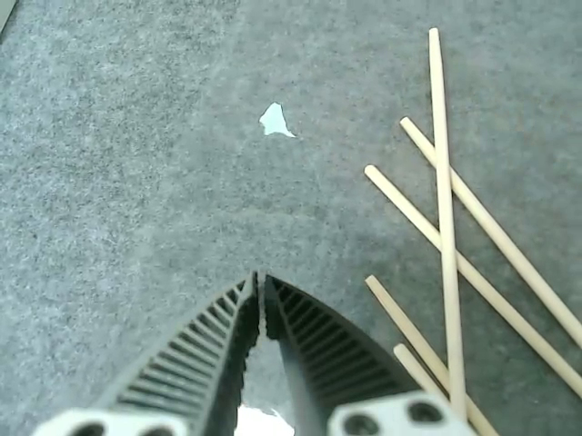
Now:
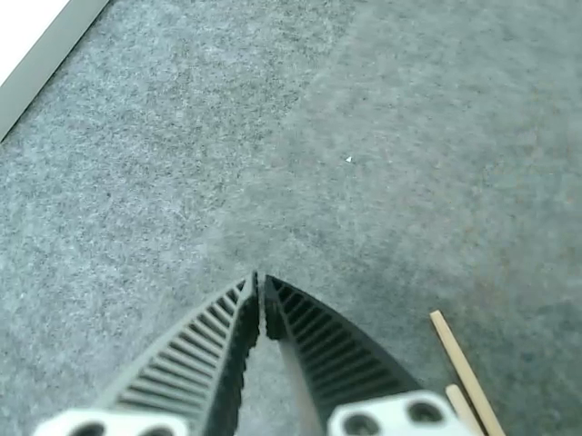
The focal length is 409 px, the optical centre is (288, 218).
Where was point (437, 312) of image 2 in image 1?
[372, 277]
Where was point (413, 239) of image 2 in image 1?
[337, 210]
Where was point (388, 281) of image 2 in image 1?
[322, 257]
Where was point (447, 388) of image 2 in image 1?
[395, 348]
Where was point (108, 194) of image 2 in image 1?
[35, 236]
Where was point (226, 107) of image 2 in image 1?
[133, 121]
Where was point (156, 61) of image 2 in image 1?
[55, 90]
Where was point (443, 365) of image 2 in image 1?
[387, 327]
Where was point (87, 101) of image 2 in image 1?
out of view
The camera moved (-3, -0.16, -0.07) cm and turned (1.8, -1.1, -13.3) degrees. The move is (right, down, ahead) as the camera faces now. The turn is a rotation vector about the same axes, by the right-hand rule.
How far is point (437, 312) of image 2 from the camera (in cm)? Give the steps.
In image 1: (372, 277)
Lens distortion: small
Corrected for the turn = (372, 277) rotated by (-1.8, 1.1, 13.3) degrees = (363, 309)
Shift in x = 363 − 437 = -74 px
Pixels from centre = 363 − 288 = 75 px
Depth = (focal length × move right − pixels from centre × move ahead) / shift = (409 × (-3) − 75 × (-0.07)) / (-74) = (-1227 − (-5.25)) / (-74) = -1221.75 / (-74) = 16.5 cm
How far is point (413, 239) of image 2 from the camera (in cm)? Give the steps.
In image 1: (337, 210)
Lens distortion: small
Corrected for the turn = (337, 210) rotated by (-1.8, 1.1, 13.3) degrees = (344, 235)
Shift in x = 344 − 413 = -69 px
Pixels from centre = 344 − 288 = 56 px
Depth = (focal length × move right − pixels from centre × move ahead) / shift = (409 × (-3) − 56 × (-0.07)) / (-69) = (-1227 − (-3.92)) / (-69) = -1223.08 / (-69) = 17.7 cm
